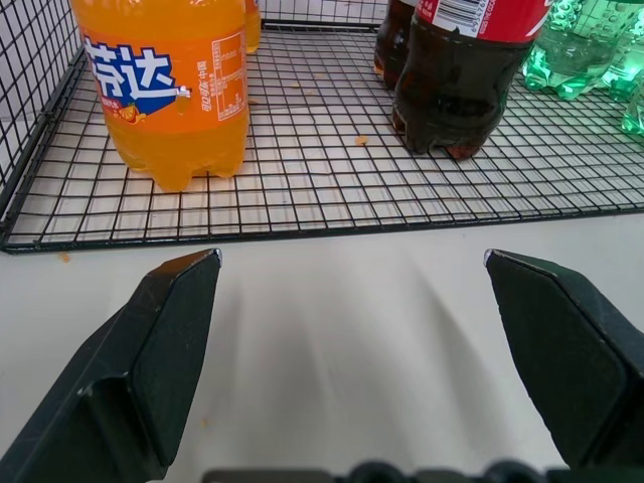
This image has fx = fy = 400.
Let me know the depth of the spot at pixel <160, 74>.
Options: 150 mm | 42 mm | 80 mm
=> 150 mm
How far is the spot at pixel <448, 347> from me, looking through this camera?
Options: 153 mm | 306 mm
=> 153 mm
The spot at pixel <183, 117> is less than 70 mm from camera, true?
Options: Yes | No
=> No
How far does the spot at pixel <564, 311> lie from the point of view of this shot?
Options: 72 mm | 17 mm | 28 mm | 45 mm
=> 72 mm
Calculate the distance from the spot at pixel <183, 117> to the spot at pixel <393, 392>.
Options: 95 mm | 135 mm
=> 135 mm
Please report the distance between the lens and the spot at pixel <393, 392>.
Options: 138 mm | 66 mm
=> 138 mm
